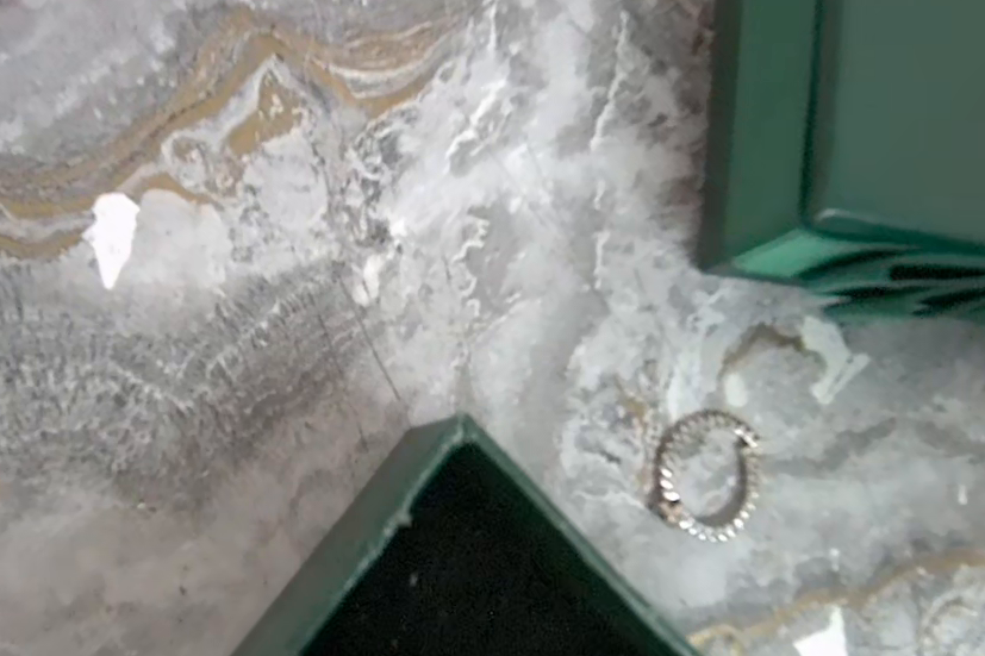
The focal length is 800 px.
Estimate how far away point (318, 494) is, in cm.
11.9
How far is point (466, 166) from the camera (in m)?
0.126
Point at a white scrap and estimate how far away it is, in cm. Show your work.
Pixel: (112, 211)
Endpoints: (100, 277), (116, 193)
Apparent size = √((116 − 100)² + (277 − 193)²) = 86 px
Physical size ≈ 1.2 cm
Distance from the camera = focal length × physical size / apparent size = 800 × 1.2 / 86 = 11.2 cm
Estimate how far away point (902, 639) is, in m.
0.134
